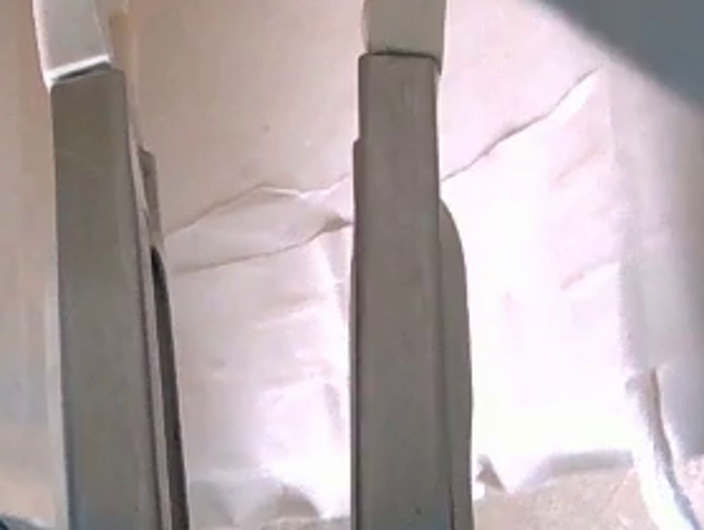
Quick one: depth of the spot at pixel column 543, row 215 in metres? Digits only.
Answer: 0.214
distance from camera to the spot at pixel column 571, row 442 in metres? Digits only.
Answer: 0.226
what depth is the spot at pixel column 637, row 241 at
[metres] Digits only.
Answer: 0.203
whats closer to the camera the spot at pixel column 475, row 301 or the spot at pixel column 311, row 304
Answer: spot at pixel column 475, row 301
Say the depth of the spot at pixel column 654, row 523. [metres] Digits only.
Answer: 0.218
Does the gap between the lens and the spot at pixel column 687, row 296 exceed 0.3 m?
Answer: no
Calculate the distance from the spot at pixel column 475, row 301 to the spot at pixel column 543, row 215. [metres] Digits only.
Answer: 0.028
